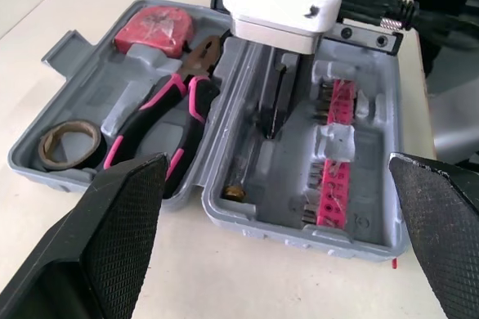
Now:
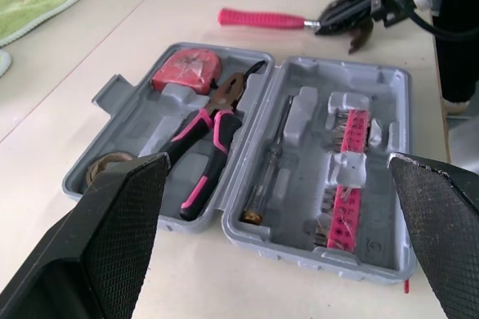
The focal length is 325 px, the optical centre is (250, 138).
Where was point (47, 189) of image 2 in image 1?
out of view
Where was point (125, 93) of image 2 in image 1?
[83, 53]
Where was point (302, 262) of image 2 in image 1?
[291, 241]
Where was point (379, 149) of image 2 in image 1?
[366, 121]
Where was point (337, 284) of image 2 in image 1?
[325, 262]
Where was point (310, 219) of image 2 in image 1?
[295, 195]
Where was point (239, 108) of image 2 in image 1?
[215, 74]
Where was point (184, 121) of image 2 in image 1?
[154, 87]
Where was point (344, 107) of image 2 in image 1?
[329, 77]
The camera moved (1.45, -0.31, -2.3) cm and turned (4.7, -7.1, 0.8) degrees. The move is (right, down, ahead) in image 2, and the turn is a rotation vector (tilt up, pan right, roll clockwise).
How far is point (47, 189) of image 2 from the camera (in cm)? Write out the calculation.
In image 1: out of view, so can't triangulate
Depth ≈ 26.2 cm
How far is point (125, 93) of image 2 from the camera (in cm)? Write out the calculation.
In image 1: (83, 53)
Lens distortion: small
Without the rotation = (83, 53) rotated by (-4.7, 7.1, -0.8) degrees = (133, 87)
Shift in x = 133 − 125 = 8 px, too small to triangulate
Depth ≈ 30.0 cm
